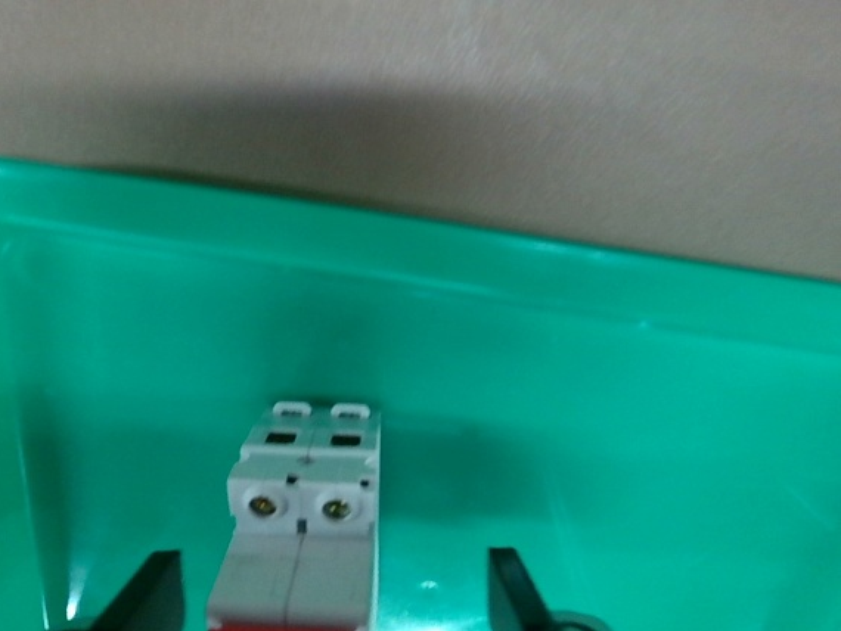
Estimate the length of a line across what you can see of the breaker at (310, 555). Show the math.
Physical size ≈ 3.6 cm
Edges: (227, 552), (377, 559)
Size in pixels = √((377 - 227)² + (559 - 552)²) = 150 px
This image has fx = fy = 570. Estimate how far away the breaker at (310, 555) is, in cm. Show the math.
Depth = focal length × physical size / size in pixels = 570 × 3.6 / 150 = 13.7 cm
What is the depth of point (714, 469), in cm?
17.6
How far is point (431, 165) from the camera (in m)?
0.146
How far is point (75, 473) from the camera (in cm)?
19.1
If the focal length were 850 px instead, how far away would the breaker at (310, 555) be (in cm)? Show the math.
Depth = focal length × physical size / size in pixels = 850 × 3.6 / 150 = 20.4 cm
